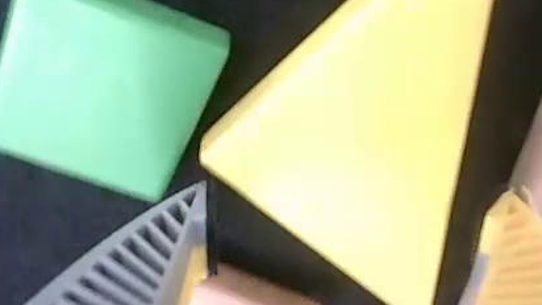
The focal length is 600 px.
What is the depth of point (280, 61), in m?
0.108
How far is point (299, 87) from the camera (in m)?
0.105
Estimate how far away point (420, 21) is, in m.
0.099
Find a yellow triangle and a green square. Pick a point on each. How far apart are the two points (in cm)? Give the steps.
Yellow triangle: pixel (342, 143), depth ≈ 11.1 cm
Green square: pixel (105, 76), depth ≈ 10.1 cm
Difference in the image plane ≈ 4.3 cm
Depth difference = 11.1 - 10.1 = 1.0 cm
Straight-line distance = √(difference in the image plane² + depth difference²) = √(4.3² + 1.0²) = 4.4 cm
